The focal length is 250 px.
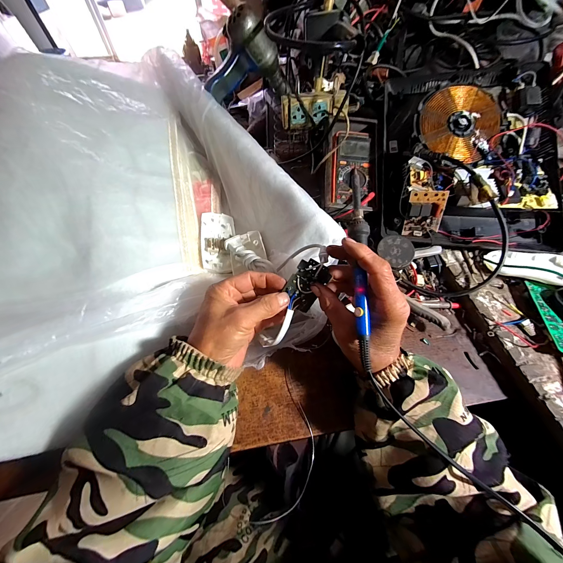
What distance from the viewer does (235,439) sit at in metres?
0.294

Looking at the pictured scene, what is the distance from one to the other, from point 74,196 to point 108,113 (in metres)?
0.180

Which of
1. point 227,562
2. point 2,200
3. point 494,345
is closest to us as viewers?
point 2,200

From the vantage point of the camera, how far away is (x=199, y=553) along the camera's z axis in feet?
1.401

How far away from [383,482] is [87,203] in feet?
1.582

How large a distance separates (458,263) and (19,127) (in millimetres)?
676

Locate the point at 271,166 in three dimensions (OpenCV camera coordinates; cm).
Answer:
(-1.5, -16.8, 35.9)

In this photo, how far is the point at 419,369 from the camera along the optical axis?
10.22 inches

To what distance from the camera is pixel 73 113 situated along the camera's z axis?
371mm

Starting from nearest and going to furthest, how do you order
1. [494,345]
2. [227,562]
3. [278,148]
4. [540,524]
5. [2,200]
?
[540,524], [2,200], [494,345], [227,562], [278,148]

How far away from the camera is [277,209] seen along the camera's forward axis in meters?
0.356

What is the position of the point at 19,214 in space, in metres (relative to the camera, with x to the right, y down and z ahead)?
(-0.304, -0.079, 0.293)

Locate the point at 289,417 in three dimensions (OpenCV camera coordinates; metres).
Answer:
(0.011, 0.167, 0.309)

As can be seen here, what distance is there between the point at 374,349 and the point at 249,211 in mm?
274

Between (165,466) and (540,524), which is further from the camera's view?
(540,524)

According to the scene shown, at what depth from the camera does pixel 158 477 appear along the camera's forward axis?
203 millimetres

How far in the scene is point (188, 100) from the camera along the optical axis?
1.420 feet

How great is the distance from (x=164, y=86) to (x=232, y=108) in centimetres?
151.5

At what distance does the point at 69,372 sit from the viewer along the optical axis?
252mm

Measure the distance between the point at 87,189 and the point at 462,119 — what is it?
2.012 ft

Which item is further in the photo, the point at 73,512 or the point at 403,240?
the point at 403,240

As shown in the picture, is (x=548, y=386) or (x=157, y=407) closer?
(x=157, y=407)

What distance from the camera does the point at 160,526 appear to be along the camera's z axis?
0.211 metres
